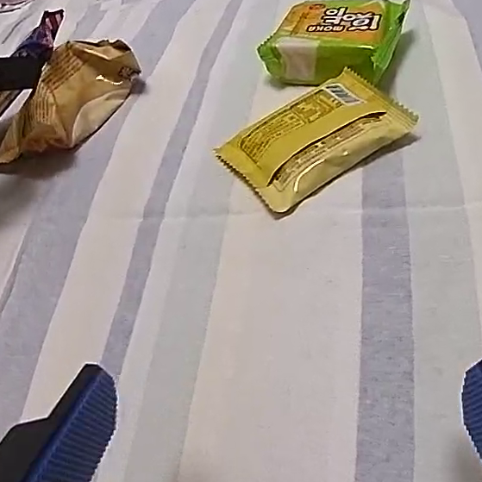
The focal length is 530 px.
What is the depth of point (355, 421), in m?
0.16
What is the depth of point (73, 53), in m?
0.28
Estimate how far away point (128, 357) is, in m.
0.19
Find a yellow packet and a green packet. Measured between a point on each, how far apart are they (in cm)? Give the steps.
Yellow packet: at (289, 153), depth ≈ 22.4 cm
Green packet: at (322, 40), depth ≈ 25.6 cm
Offset across the image ≈ 6.5 cm
Depth offset = 25.6 − 22.4 = 3.2 cm
Straight-line distance = √(offset across the image² + depth offset²) = √(6.5² + 3.2²) = 7.2 cm
